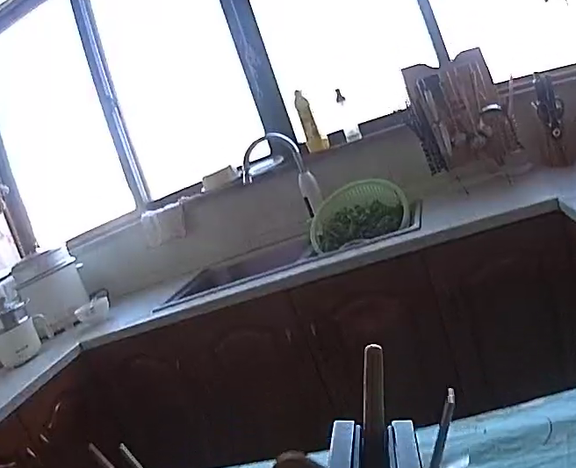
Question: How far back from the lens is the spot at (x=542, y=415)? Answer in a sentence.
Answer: Looking through the camera, the spot at (x=542, y=415) is about 46 centimeters away.

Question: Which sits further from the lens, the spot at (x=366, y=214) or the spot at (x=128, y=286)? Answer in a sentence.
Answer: For the spot at (x=128, y=286) versus the spot at (x=366, y=214), the deeper object is the spot at (x=128, y=286).

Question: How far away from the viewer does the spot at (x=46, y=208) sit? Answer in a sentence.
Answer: In camera coordinates, the spot at (x=46, y=208) has a depth of 216 centimeters.

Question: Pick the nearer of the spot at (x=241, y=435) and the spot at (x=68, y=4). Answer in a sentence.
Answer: In the comparison between the spot at (x=241, y=435) and the spot at (x=68, y=4), the closer to the camera is the spot at (x=241, y=435).

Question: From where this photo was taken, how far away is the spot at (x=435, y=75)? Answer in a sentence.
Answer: The distance from the camera to the spot at (x=435, y=75) is 145 centimeters.

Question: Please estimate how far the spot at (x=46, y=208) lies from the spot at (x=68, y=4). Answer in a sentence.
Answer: Between the spot at (x=46, y=208) and the spot at (x=68, y=4), the distance is 85 centimeters.

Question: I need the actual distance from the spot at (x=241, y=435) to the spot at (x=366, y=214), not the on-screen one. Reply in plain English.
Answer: Straight-line distance, the spot at (x=241, y=435) to the spot at (x=366, y=214): 70 centimeters.

